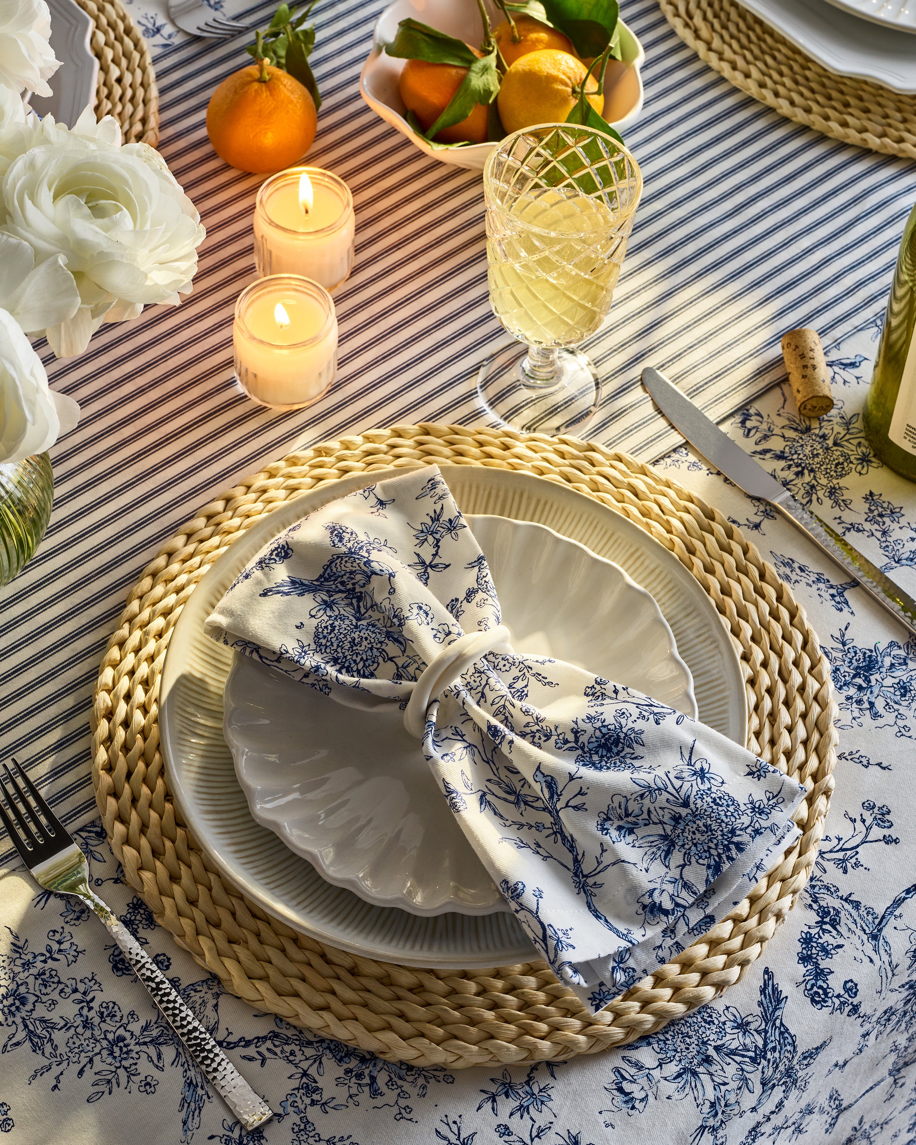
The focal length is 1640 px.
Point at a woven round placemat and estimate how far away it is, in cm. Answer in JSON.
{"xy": [408, 992], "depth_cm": 74.8}
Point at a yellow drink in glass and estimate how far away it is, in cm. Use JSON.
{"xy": [553, 268], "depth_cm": 89.5}
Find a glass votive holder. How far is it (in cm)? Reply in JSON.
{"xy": [285, 341], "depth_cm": 94.1}
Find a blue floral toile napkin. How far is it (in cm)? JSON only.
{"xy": [518, 734], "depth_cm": 74.2}
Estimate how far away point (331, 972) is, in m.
0.753
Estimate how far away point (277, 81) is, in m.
1.002
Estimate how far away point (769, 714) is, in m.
0.824
